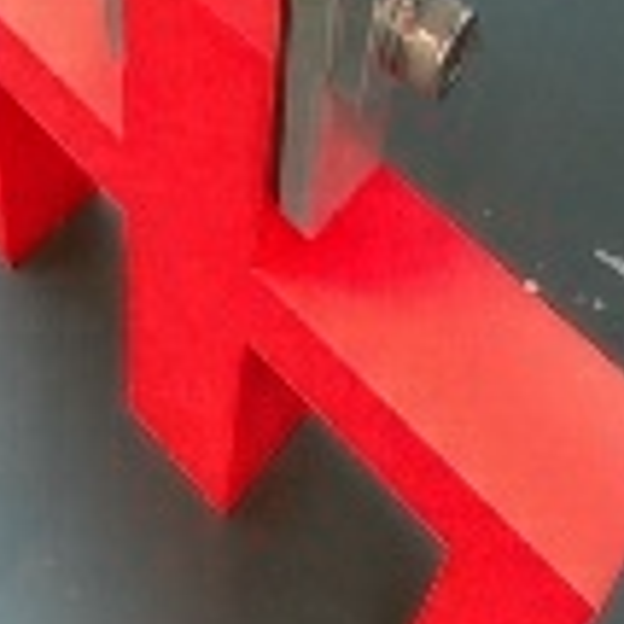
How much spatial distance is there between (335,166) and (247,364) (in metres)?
0.05

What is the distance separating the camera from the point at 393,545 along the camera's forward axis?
0.20m

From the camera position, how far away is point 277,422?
20.1 centimetres

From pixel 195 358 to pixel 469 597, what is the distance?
0.204 feet

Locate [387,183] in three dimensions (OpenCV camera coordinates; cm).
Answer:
(1.3, -1.7, 16.1)

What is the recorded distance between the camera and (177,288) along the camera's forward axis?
0.17 m

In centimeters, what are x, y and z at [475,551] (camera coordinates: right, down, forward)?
(2.5, 2.8, 14.5)

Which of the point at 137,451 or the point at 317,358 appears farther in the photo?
the point at 137,451

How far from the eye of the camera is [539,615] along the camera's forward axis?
0.465 ft

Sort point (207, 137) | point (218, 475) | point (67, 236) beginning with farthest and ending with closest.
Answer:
point (67, 236)
point (218, 475)
point (207, 137)

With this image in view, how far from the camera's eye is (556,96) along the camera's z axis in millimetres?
278

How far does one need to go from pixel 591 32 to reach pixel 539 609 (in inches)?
7.44

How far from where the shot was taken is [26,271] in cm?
22.2

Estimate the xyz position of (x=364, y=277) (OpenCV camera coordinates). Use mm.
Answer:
(8, -4, 152)

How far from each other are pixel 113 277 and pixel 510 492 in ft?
0.40

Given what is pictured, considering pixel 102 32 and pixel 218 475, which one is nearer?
pixel 102 32

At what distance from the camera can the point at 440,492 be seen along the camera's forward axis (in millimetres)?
144

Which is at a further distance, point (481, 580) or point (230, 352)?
point (230, 352)

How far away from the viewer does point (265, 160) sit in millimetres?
138

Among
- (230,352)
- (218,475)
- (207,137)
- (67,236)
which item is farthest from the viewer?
(67,236)

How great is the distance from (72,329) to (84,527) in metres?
0.04

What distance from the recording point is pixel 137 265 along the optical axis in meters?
0.18
